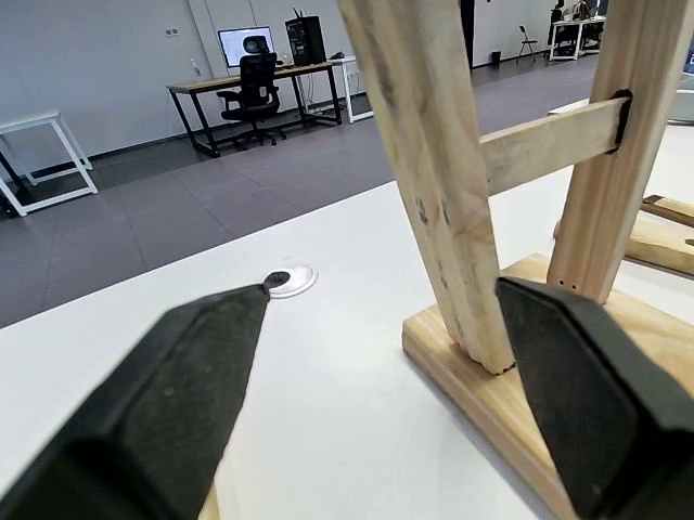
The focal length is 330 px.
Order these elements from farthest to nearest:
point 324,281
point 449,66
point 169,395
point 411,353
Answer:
1. point 324,281
2. point 411,353
3. point 449,66
4. point 169,395

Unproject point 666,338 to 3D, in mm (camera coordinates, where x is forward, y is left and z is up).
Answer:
(202, -191, -39)

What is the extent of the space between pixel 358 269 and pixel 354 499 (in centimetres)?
21.9

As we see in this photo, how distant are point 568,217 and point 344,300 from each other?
19.0cm

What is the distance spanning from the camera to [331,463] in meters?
0.19

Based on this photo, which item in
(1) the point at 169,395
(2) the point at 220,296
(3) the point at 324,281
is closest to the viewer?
(1) the point at 169,395

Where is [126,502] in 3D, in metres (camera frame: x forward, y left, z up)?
(0.049, 0.035, -0.034)

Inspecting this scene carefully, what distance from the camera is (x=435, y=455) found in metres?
0.19

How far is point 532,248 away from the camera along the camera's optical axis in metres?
0.35

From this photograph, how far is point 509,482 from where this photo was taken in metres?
0.17

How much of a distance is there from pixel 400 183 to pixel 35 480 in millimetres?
145

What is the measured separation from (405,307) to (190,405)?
24.8cm

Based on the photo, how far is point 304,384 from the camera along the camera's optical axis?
241 mm

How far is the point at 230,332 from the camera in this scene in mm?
76

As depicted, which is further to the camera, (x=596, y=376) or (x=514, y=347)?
(x=514, y=347)

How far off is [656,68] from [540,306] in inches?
5.74

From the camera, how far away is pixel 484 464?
180 mm

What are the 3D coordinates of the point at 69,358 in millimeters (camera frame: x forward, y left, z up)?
(293, 258, -73)

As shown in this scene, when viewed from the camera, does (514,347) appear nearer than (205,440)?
No

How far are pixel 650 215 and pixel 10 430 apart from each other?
2.020 feet

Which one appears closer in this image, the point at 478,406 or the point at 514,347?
the point at 514,347

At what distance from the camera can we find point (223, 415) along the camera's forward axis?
0.07 meters

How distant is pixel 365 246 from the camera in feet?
1.27
